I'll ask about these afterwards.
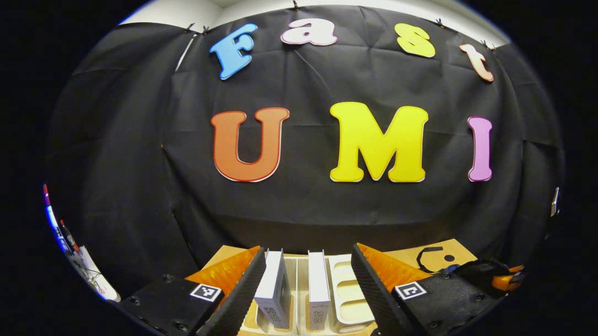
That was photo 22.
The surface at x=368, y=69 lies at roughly 47 centimeters from the camera.
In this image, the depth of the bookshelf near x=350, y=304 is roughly 22 centimeters.
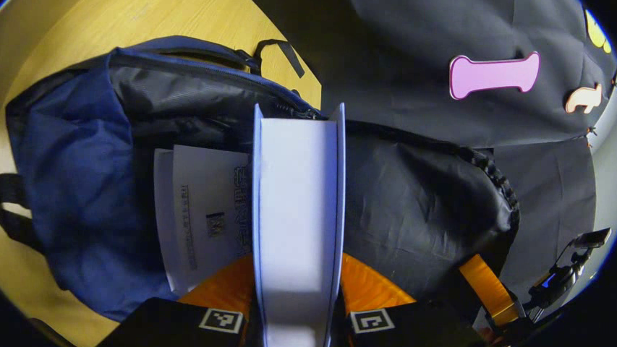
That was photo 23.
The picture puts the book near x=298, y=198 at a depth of 10 centimeters.
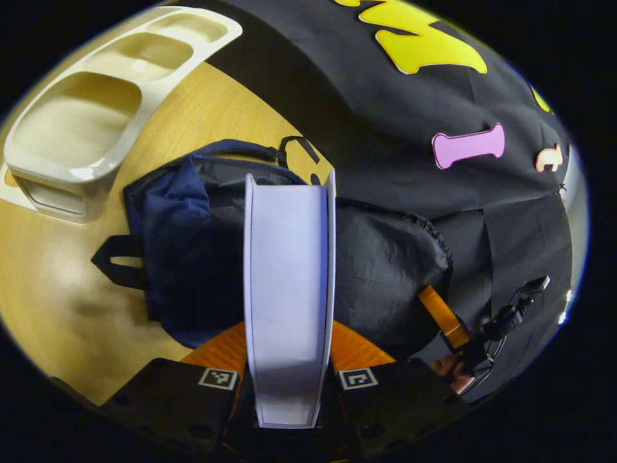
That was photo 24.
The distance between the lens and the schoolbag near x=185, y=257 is 19 centimeters.
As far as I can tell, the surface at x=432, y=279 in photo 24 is 23 centimeters from the camera.
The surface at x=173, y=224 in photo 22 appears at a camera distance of 61 centimeters.
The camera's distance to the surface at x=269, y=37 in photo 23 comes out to 36 centimeters.
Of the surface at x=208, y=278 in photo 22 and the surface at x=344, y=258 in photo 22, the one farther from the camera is the surface at x=344, y=258 in photo 22.
